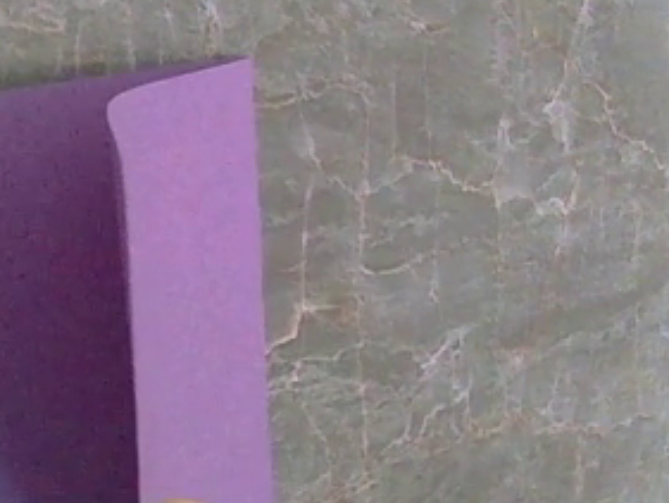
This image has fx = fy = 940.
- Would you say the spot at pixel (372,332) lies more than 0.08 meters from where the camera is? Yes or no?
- Yes.
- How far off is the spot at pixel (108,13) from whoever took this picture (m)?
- Around 0.117 meters.
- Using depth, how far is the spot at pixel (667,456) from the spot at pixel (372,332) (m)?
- Around 0.156 meters.
